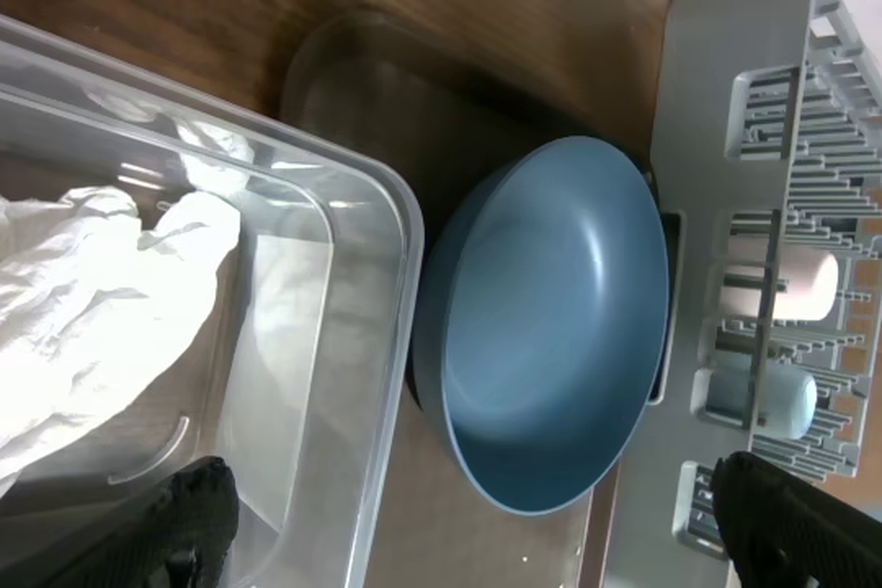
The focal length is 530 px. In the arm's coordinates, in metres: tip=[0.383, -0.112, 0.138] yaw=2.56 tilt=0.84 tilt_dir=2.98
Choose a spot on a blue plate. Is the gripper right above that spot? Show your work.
Blue plate: at (538, 329)
Spot straight below the gripper: (193, 346)
Error right in the image ≈ 0.202 m
Error up in the image ≈ -0.024 m, ignoring height (the point only appears above the landing spot because of the viewpoint)
Image right, in the arm's axes = (cos(yaw), sin(yaw)) = (cos(2.56), sin(2.56)) = (-0.836, 0.549)
Image up, in the arm's axes = (-sin(yaw), cos(yaw)) = (-0.549, -0.836)
Move = error right × image right + error up × image up = 0.202 × (-0.836, 0.549) + (-0.024) × (-0.549, -0.836) = (-0.156, 0.131) m
Target = tip + move = (0.383, -0.112) + (-0.156, 0.131) = (0.227, 0.019) m
Length of the move = √((-0.156)² + 0.131²) = 0.204 m
Lined up (within 0.02 m)? 0.204 ≥ 0.02, so no
